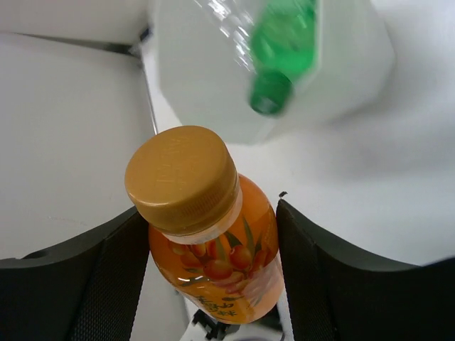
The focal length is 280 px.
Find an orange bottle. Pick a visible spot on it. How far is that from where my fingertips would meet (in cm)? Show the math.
Where the fingertips would meet: pixel (215, 205), depth ≈ 14.9 cm
Orange bottle: pixel (214, 238), depth ≈ 11.1 cm
Forward = object depth - fingertip depth = 11.1 - 14.9 = -3.8 cm
Right of the fingertips ≈ 0.1 cm
Down from the fingertips ≈ 0.9 cm
Distance = √(forward² + right² + down²) = √((-3.8)² + 0.1² + 0.9²) = 3.9 cm
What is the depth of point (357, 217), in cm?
47.9
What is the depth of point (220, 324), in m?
0.59
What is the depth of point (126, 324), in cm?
10.8
